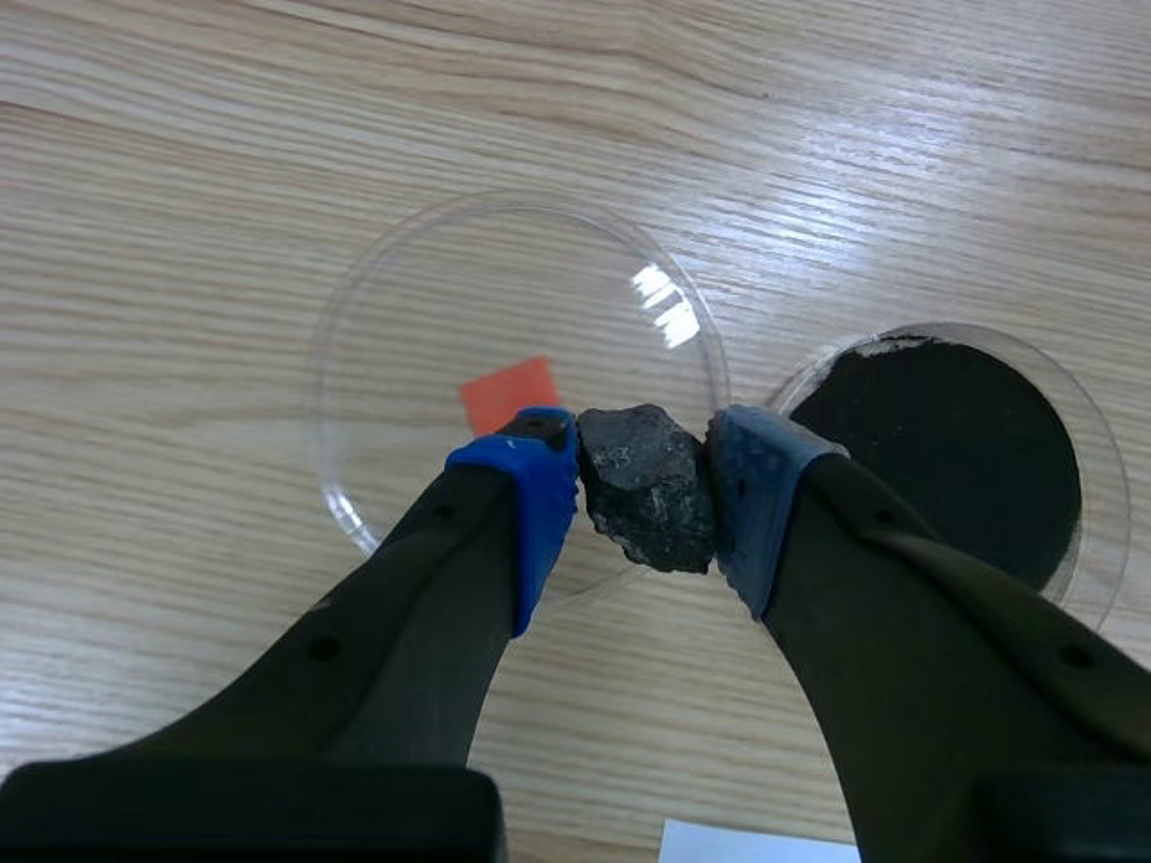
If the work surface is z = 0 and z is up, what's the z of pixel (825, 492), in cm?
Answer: It's 6.3 cm up.
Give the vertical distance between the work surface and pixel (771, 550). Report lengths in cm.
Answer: It's 4.9 cm up.
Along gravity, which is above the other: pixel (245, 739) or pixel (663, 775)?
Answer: It's pixel (245, 739).
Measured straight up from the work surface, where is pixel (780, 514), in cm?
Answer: Its height is 5.3 cm.
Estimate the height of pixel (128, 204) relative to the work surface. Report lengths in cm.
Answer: Its height is 0.0 cm.
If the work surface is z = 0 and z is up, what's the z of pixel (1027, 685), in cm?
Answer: Its height is 10.0 cm.
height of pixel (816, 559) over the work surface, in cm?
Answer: Its height is 6.0 cm.
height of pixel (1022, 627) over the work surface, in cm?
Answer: Its height is 9.4 cm.
